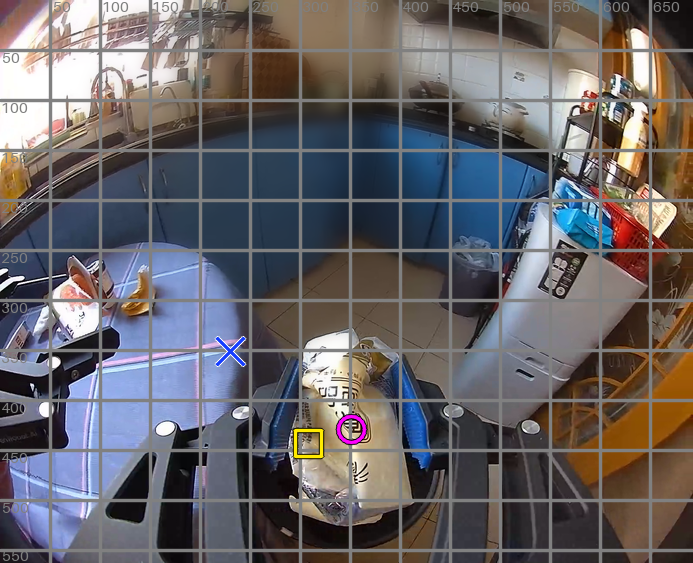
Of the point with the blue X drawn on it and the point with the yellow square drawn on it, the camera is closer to the point with the yellow square drawn on it.
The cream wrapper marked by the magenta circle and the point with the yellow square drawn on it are 2 cm apart.
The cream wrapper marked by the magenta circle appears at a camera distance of 8 cm.
